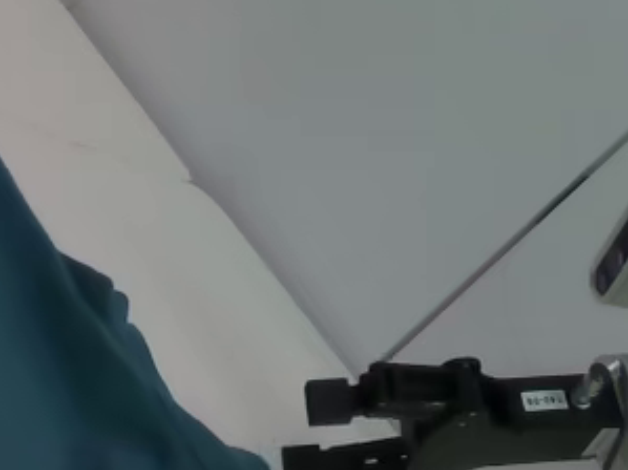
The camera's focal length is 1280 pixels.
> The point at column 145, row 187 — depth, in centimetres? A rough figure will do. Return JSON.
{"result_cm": 83}
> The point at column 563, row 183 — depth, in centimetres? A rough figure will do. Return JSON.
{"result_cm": 87}
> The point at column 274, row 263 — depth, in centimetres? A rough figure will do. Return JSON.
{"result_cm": 94}
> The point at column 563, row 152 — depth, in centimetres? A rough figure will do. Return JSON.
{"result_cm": 87}
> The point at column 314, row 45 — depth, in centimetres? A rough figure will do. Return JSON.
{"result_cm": 94}
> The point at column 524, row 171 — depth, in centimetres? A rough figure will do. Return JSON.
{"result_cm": 88}
